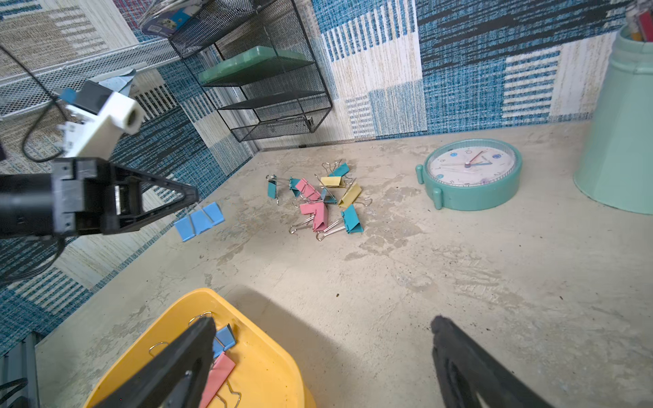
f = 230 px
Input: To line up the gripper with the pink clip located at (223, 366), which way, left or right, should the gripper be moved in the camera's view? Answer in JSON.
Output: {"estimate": "left"}
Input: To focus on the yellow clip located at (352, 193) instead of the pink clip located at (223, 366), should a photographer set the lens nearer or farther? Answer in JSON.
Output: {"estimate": "farther"}
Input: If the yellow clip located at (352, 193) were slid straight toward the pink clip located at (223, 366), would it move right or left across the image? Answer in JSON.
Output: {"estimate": "left"}
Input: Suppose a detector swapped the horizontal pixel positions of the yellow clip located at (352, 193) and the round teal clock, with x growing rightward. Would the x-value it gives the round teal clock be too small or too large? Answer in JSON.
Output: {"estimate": "too small"}
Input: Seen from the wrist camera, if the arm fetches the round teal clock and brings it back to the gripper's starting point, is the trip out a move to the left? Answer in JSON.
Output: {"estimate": "no"}
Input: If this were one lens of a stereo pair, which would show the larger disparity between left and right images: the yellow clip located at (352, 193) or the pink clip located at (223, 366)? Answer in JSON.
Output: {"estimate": "the pink clip"}
